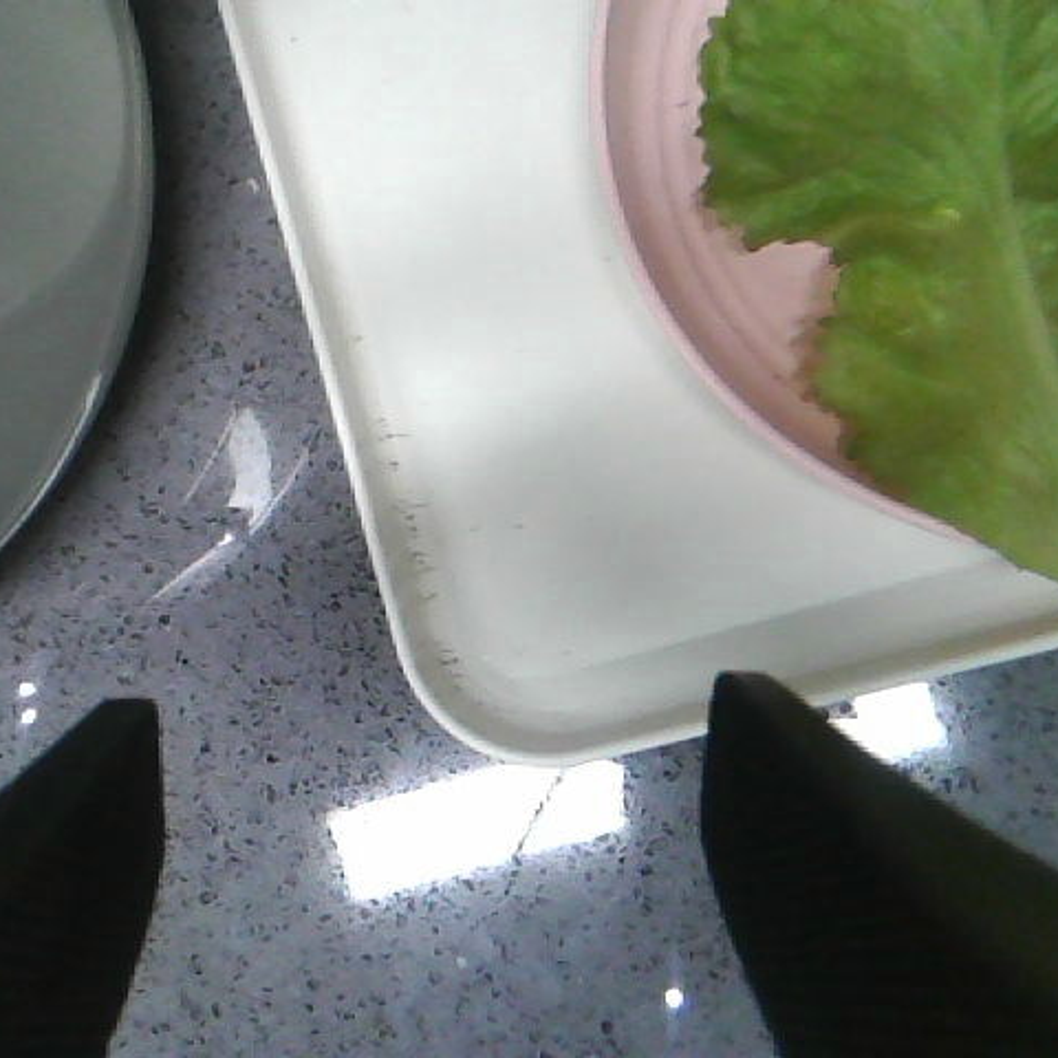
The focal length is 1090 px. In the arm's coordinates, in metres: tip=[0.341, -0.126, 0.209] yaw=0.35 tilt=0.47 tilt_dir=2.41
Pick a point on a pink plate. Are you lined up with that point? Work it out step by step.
Pink plate: at (743, 309)
Spot straight below the gripper: (548, 633)
Offset right in the image ≈ 0.043 m
Offset up in the image ≈ 0.074 m
Image right, in the arm's axes = (cos(yaw), sin(yaw)) = (cos(0.35), sin(0.35)) = (0.939, 0.343)
Image up, in the arm's axes = (-sin(yaw), cos(yaw)) = (-0.343, 0.939)
Move = offset right × image right + offset up × image up = 0.043 × (0.939, 0.343) + 0.074 × (-0.343, 0.939) = (0.015, 0.084) m
New position = tip + move = (0.341, -0.126) + (0.015, 0.084) = (0.356, -0.042) m
Distance to move = √(0.015² + 0.084²) = 0.085 m
Lined up (within 0.02 m)? 0.085 ≥ 0.02, so no
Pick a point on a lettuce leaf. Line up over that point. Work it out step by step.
Lettuce leaf: at (964, 144)
Spot straight below the gripper: (548, 633)
Offset right in the image ≈ 0.083 m
Offset up in the image ≈ 0.102 m
Image right, in the arm's axes = (cos(yaw), sin(yaw)) = (cos(0.35), sin(0.35)) = (0.939, 0.343)
Image up, in the arm's axes = (-sin(yaw), cos(yaw)) = (-0.343, 0.939)
Move = offset right × image right + offset up × image up = 0.083 × (0.939, 0.343) + 0.102 × (-0.343, 0.939) = (0.043, 0.124) m
New position = tip + move = (0.341, -0.126) + (0.043, 0.124) = (0.384, -0.002) m
Distance to move = √(0.043² + 0.124²) = 0.131 m
Already lined up (within 0.02 m)? 0.131 ≥ 0.02, so no
